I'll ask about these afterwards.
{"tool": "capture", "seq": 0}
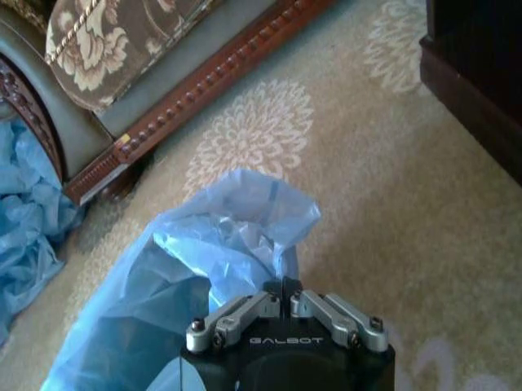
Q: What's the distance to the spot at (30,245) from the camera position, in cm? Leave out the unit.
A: 101.4
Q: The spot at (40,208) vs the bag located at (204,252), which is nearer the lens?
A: bag located at (204,252)
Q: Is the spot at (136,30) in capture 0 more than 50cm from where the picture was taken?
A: Yes.
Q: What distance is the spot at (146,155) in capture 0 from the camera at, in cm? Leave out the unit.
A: 112.3
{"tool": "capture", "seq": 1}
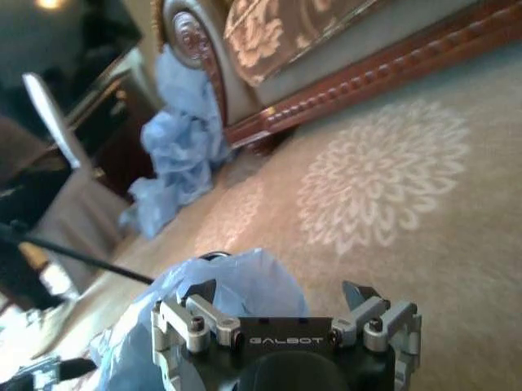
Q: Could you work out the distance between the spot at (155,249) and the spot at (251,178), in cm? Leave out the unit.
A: 57.3
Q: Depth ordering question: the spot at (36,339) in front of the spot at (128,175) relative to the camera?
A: Yes.
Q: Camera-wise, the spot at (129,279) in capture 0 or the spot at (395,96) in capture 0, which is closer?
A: spot at (129,279) in capture 0
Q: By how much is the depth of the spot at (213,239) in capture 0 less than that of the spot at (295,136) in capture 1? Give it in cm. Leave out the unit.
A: 86.9
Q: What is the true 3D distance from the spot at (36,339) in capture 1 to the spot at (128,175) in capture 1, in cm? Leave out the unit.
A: 105.2
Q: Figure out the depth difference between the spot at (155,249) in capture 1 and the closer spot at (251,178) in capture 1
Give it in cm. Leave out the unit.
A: 17.9
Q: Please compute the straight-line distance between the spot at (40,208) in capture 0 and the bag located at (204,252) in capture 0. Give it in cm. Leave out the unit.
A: 115.8
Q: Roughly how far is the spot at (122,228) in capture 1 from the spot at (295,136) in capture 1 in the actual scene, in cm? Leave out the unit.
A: 127.1
